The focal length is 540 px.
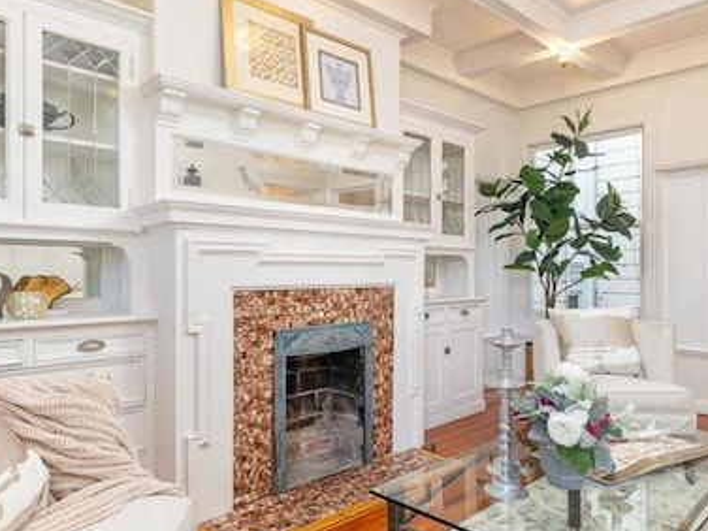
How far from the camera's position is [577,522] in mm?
1443

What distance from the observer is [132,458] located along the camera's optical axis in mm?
1519

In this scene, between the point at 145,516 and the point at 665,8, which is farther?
the point at 665,8

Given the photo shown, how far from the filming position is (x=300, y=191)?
2.89 metres

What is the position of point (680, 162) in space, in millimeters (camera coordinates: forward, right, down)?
(4009, 2474, -778)

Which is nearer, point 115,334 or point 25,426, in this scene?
point 25,426

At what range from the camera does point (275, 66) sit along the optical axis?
2.79m

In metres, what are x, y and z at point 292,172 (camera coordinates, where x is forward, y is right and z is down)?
(2.87, -0.32, -0.49)

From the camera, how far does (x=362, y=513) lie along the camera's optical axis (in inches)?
94.0

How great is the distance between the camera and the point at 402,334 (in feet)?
10.6

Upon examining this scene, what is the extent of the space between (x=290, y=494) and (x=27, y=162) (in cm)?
185

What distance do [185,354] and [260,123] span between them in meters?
1.19

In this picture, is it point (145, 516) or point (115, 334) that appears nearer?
point (145, 516)

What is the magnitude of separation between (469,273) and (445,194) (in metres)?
0.67

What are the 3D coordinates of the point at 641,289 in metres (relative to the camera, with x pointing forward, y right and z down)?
(4.31, 2.33, 0.19)

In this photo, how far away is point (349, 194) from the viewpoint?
3.12m

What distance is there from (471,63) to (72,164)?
309cm

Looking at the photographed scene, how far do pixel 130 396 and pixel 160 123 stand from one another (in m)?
1.21

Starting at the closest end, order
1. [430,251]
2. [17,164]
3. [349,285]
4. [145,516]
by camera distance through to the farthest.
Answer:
[145,516] → [17,164] → [349,285] → [430,251]

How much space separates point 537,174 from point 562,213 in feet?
1.12

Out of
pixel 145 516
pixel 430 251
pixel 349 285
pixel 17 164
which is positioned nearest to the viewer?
pixel 145 516

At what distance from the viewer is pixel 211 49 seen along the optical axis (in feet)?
8.55

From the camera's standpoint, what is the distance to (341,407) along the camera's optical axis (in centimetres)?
308
